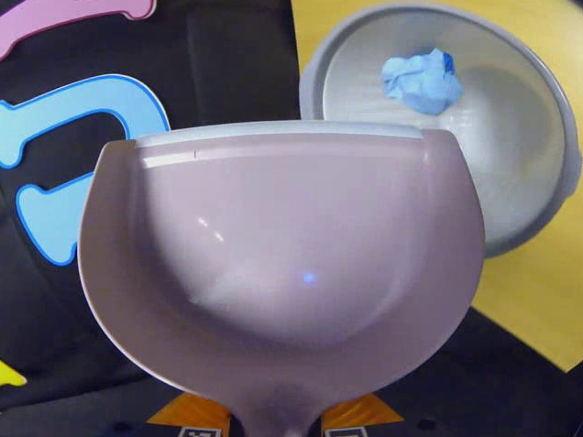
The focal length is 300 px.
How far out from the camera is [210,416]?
3.09 inches

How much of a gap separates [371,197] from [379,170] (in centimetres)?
1.6

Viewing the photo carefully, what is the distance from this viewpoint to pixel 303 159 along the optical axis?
0.447ft

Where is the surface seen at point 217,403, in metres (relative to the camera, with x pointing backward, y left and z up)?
(-0.086, 0.027, -0.077)

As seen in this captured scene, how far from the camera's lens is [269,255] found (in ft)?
0.440

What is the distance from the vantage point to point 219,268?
13.3 cm

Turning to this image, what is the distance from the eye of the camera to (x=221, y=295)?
13.0 cm

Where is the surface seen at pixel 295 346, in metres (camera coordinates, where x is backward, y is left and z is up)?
(-0.122, -0.003, -0.066)

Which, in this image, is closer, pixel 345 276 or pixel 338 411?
pixel 338 411

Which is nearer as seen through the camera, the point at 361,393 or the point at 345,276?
the point at 361,393

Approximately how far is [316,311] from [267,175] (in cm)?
7.5

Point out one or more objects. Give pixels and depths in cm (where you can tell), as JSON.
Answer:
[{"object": "garbage bin", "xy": [513, 151]}, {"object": "dustpan", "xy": [283, 252], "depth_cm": 13.4}]

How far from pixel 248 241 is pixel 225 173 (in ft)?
0.126

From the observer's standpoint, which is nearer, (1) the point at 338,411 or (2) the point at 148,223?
(1) the point at 338,411

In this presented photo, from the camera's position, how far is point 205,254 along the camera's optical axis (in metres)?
0.134

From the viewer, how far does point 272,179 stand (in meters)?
0.136

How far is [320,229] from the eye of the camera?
13.5 cm

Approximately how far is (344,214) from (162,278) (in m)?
0.094
